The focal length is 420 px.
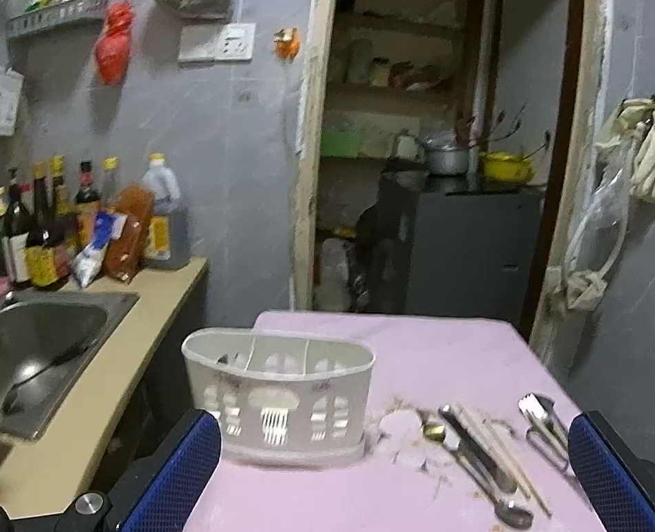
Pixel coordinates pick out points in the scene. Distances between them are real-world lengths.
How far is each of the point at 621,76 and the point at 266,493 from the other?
1.219 meters

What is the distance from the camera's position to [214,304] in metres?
1.038

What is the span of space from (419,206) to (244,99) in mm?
691

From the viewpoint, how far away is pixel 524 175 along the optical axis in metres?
1.451

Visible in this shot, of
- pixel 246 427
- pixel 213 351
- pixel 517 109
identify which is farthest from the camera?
pixel 517 109

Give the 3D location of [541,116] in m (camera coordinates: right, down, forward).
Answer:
(0.811, -0.604, 1.428)

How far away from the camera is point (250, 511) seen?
350 millimetres

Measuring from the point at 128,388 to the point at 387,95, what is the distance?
80.71 inches

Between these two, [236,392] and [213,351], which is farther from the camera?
[213,351]

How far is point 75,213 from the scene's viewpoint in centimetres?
87.9

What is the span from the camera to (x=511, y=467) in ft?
1.304

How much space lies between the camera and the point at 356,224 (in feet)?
6.764

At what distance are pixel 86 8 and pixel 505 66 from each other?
1.762 metres

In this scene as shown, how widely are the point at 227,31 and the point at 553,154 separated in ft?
3.057

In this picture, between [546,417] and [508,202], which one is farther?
[508,202]

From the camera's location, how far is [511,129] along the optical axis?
1696 mm

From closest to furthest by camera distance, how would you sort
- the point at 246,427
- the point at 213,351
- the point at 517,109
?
the point at 246,427
the point at 213,351
the point at 517,109

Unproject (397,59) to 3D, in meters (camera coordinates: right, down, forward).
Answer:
(0.344, -1.128, 2.083)

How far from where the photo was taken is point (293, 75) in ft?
2.868

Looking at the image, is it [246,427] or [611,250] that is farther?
[611,250]

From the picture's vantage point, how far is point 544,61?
137.6 cm

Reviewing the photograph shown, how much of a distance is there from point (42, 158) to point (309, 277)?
0.784 m

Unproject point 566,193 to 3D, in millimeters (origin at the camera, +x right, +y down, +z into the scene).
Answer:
(645, -210, 1013)
